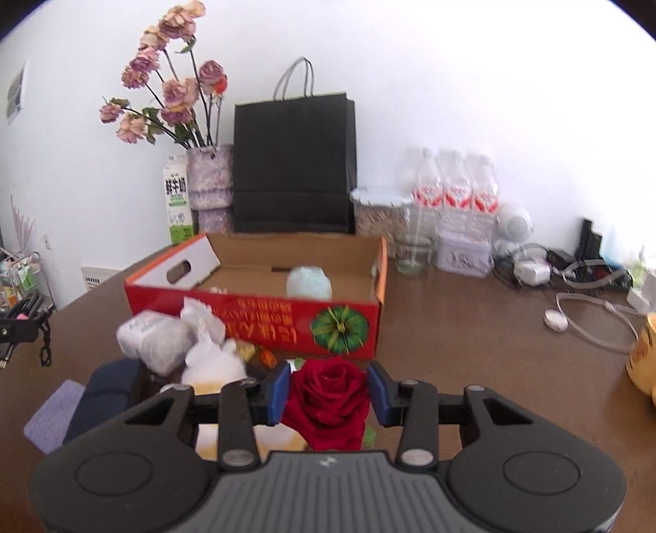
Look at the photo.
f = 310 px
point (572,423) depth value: 21.0 centimeters
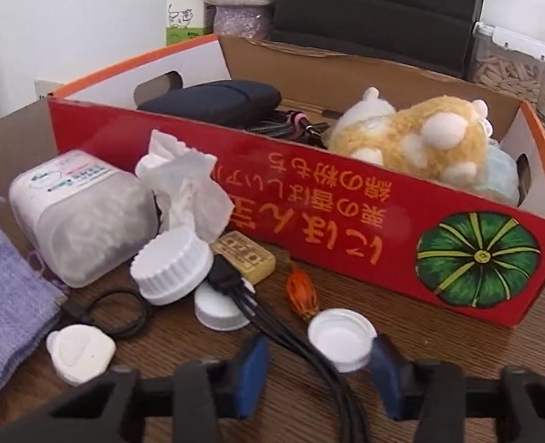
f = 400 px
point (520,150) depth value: 26.9 centimeters
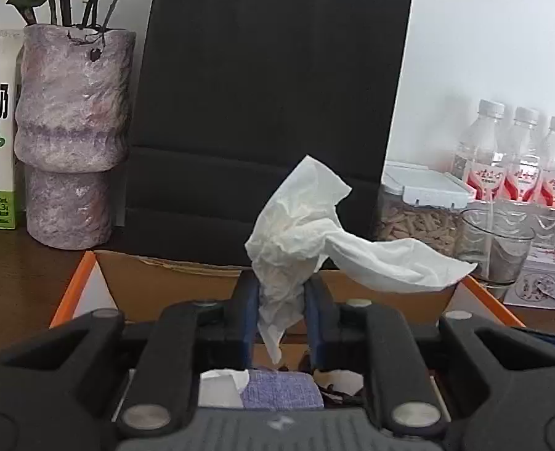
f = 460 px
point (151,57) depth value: 41.1 centimeters
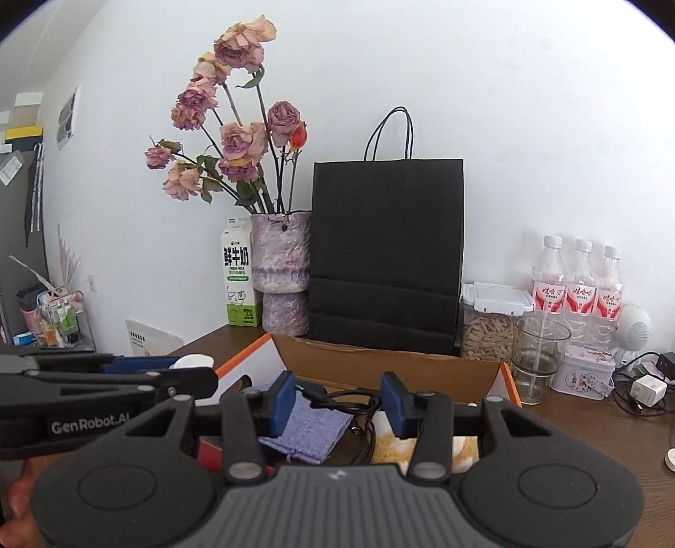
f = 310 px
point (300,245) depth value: 55.9 centimeters
